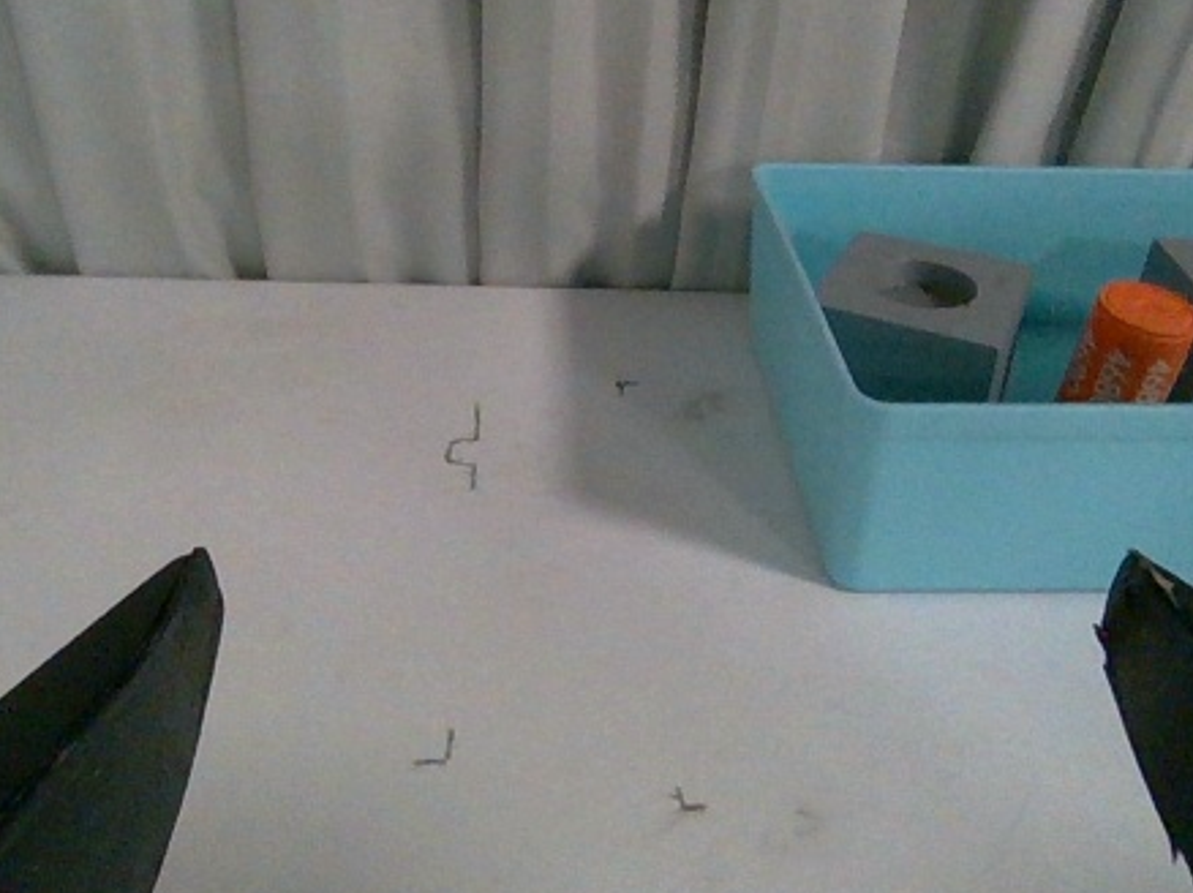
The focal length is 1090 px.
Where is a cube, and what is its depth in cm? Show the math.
Pixel: (919, 314)
Edges: (824, 306), (1014, 342)
Span in pixels = √((1014 - 824)² + (342 - 306)²) = 193 px
Real span ≈ 8.3 cm
Depth = focal length · real span / span in pixels = 1090 · 8.3 / 193 = 46.9 cm
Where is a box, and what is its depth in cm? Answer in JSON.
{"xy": [902, 518], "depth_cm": 43.2}
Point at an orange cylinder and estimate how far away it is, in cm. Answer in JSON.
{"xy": [1137, 336], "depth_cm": 47.2}
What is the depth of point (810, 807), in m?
0.37
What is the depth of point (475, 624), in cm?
44.5
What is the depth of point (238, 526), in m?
0.49
